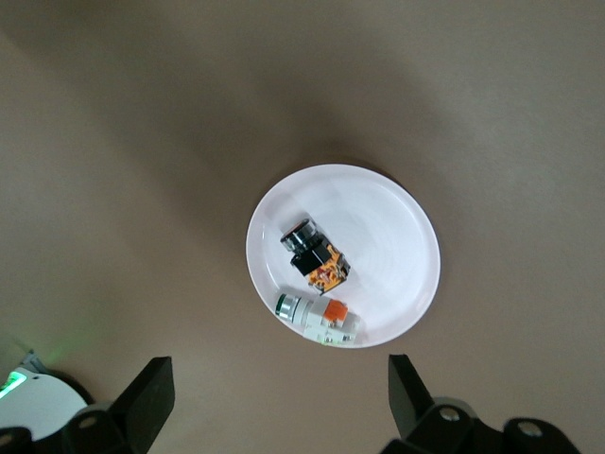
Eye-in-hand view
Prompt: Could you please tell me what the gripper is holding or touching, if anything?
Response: The gripper does not appear to be holding or touching anything, as its black jaws are apart and empty.

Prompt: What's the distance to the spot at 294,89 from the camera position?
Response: 328 mm.

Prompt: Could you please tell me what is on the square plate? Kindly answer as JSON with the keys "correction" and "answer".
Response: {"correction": "The plate is round, not square.", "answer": "Two small bottle-like items are on it, one black and orange and the other white and orange with a silvery end."}

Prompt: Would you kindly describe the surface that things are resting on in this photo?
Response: Things are resting on a plain, smooth, greyish-brown surface.

